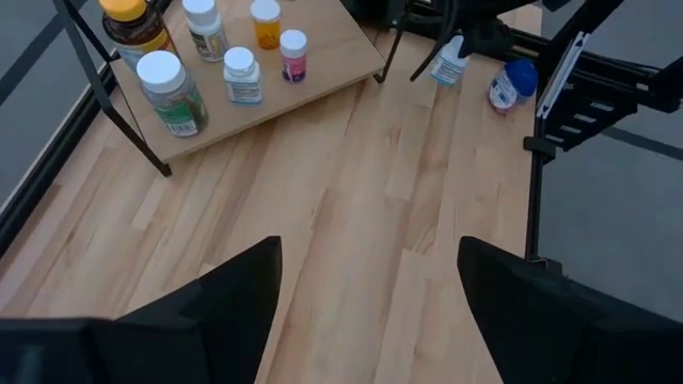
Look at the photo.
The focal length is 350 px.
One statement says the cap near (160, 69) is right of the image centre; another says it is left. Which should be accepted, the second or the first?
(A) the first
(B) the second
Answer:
B
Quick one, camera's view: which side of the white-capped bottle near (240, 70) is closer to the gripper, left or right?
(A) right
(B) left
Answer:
A
